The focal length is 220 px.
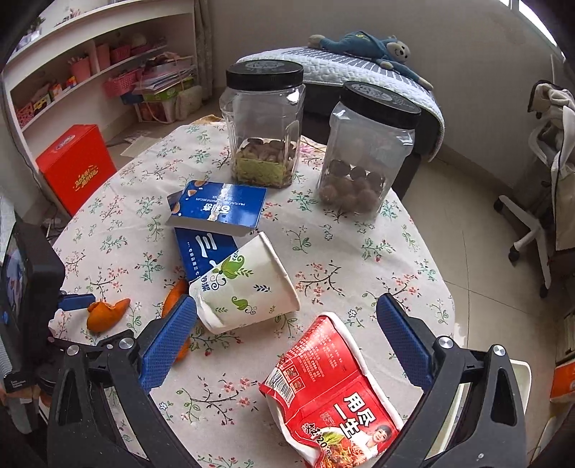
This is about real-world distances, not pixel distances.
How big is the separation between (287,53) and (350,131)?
471 millimetres

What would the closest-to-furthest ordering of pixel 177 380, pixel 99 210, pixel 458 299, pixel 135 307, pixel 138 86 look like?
pixel 177 380
pixel 135 307
pixel 99 210
pixel 458 299
pixel 138 86

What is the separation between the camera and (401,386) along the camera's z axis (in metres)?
0.16

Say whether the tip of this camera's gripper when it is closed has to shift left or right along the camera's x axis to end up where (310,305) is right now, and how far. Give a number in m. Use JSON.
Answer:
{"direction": "right", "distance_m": 0.022}

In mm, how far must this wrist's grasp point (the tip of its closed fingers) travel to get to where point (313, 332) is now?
50

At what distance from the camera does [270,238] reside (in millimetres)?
259

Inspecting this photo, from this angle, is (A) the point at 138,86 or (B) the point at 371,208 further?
(A) the point at 138,86

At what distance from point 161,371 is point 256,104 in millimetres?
244

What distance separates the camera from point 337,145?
226 millimetres

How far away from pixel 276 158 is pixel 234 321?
200 millimetres

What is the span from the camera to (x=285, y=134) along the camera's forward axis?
0.24m

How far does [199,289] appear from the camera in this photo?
16.4 cm

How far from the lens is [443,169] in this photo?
2.856ft

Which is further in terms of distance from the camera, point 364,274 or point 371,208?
point 371,208

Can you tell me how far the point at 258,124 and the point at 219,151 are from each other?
146 mm

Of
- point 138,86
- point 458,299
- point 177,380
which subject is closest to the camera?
point 177,380

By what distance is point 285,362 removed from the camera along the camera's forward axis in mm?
136

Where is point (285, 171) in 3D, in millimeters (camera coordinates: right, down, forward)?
(-4, -86, 293)

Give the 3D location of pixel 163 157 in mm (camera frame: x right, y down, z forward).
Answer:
(-232, -145, 350)

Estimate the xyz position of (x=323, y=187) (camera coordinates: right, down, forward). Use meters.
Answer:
(0.047, -0.064, 0.288)

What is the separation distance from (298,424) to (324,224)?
219 mm

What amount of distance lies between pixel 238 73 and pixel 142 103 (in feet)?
3.92

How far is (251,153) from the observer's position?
26.8 centimetres

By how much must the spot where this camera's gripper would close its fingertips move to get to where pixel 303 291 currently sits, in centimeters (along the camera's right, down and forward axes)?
(1.5, 2.2, 9.6)

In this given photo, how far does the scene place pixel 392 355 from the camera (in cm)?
18.4

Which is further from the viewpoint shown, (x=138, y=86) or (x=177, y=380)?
(x=138, y=86)

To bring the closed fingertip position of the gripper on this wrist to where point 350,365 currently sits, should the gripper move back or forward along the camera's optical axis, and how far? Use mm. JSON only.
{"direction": "forward", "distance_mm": 22}
